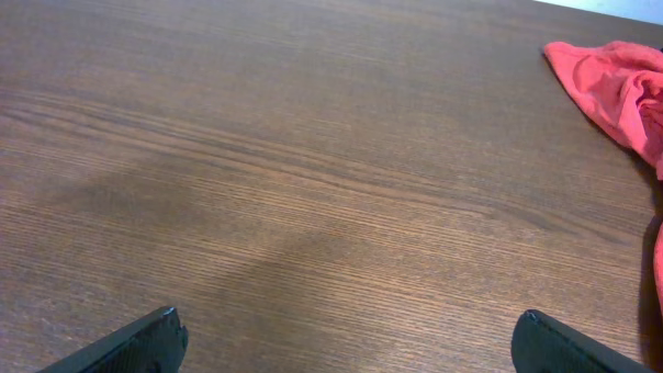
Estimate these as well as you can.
Sideways adjustment for the red garment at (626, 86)? 260 mm to the right.
how far is the red garment in front of gripper along the direction its pointing 276 mm.
